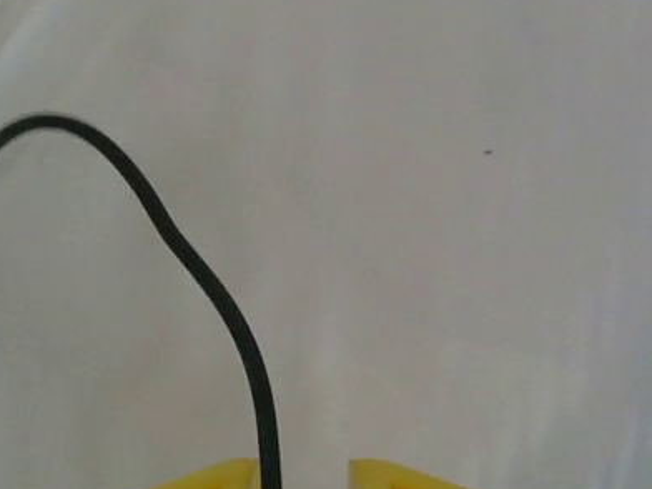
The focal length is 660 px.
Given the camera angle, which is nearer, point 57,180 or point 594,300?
point 57,180

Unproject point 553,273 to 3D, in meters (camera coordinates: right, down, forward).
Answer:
(0.050, 0.006, 0.147)

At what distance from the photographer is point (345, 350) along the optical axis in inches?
5.34

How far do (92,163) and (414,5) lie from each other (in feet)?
0.238

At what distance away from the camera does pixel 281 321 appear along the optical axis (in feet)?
0.433

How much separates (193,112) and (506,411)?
0.093m

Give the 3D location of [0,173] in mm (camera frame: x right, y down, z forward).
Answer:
(-60, -13, 117)

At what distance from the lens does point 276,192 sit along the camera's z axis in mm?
130

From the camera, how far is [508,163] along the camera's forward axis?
0.468 ft

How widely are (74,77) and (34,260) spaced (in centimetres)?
3.5

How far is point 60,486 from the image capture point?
122 millimetres

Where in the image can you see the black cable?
(193,270)

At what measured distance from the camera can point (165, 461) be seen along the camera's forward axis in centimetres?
12.7

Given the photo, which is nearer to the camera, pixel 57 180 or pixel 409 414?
pixel 57 180

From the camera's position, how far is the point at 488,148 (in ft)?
0.464

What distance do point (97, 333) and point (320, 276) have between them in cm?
4.5

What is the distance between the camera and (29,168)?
0.388ft
